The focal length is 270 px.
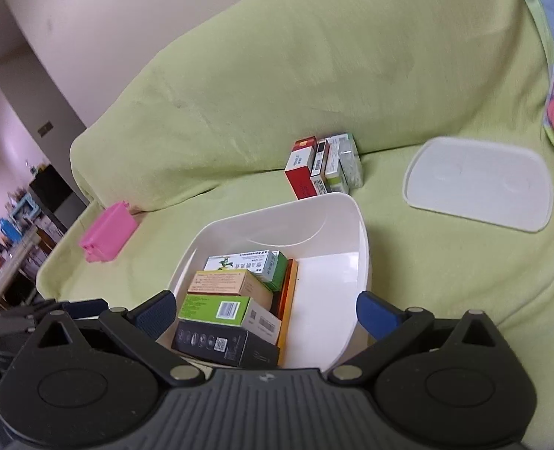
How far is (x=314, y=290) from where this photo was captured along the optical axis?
0.40 meters

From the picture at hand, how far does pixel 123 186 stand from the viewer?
3.329ft

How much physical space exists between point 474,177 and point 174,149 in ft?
2.61

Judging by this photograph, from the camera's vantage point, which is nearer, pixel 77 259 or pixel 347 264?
pixel 347 264

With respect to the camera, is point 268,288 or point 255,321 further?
point 268,288

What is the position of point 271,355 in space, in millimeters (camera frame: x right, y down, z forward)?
(-6, 160, 315)

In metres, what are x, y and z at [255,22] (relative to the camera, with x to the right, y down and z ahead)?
(-0.039, -0.420, 0.466)

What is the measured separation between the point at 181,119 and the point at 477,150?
75.0 centimetres

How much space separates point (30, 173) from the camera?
1.92m

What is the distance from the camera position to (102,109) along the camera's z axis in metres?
1.20

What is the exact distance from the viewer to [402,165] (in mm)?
514

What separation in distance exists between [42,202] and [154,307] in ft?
8.96

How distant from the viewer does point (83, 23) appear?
0.81 metres

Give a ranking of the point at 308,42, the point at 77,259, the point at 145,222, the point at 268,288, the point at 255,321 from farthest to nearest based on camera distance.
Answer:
the point at 77,259, the point at 145,222, the point at 308,42, the point at 268,288, the point at 255,321

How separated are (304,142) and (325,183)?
125mm

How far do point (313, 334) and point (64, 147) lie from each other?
280.9 centimetres

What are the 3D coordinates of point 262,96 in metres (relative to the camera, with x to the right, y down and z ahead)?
(-0.030, -0.290, 0.579)

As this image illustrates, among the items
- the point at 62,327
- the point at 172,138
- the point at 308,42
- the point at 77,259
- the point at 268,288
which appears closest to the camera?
the point at 62,327

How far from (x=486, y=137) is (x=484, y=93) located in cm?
9.4

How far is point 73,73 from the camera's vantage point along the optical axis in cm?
106.4

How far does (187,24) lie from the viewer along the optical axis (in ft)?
2.52

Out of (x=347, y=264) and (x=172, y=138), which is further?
(x=172, y=138)

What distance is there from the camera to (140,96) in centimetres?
73.2
